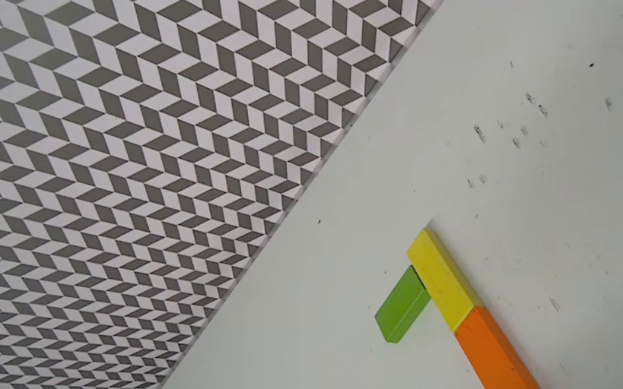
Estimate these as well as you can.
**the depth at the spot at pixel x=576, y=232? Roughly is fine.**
Around 312 millimetres.

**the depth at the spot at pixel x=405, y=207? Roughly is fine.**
Around 450 millimetres.

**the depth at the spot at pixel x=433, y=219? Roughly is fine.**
Around 416 millimetres.

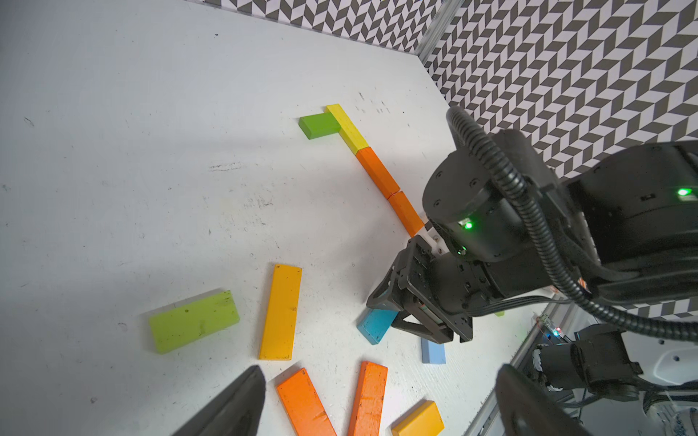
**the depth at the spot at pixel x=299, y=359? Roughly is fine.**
Around 251 millimetres.

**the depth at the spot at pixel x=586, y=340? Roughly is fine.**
Around 346 millimetres.

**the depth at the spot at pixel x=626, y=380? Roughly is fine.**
Around 298 millimetres.

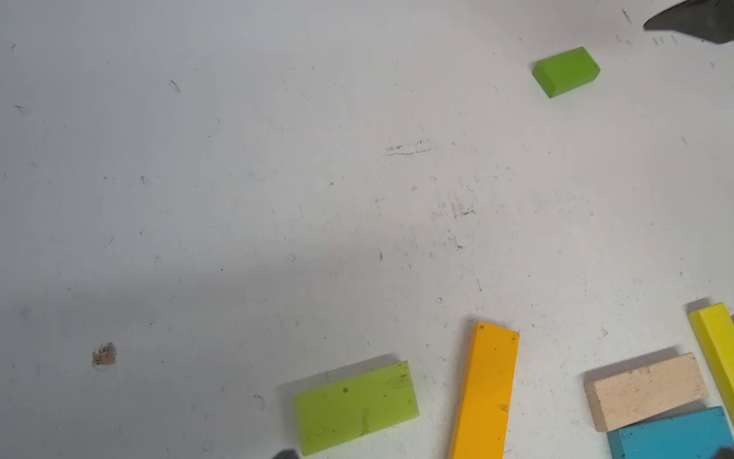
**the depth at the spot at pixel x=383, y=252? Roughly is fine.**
Around 290 millimetres.

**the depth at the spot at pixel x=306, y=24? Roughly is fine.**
Around 364 millimetres.

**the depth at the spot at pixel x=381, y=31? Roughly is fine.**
Around 370 millimetres.

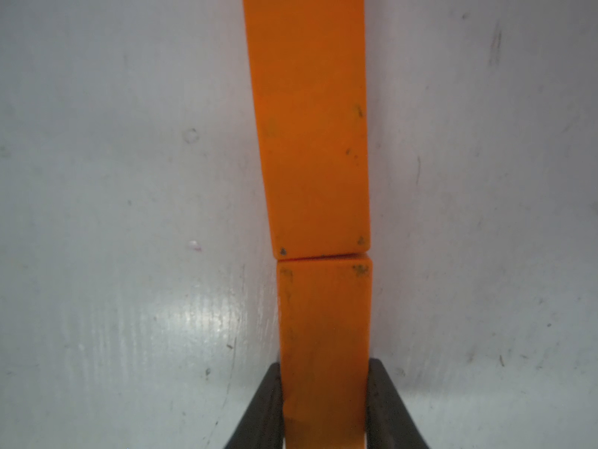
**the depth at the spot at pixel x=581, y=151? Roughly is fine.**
Around 81 millimetres.

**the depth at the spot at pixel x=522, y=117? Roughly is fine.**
Around 79 millimetres.

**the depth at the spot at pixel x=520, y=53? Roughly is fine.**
Around 75 millimetres.

